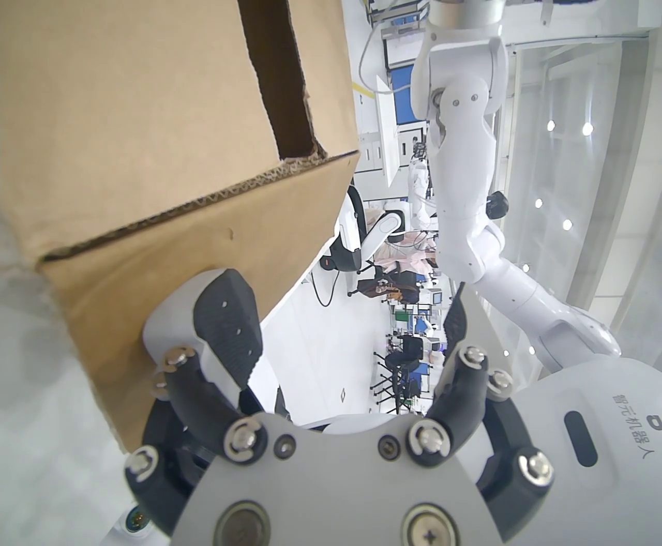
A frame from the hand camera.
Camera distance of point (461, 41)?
0.23m
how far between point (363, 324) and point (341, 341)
0.93m
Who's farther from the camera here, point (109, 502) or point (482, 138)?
Point (482, 138)
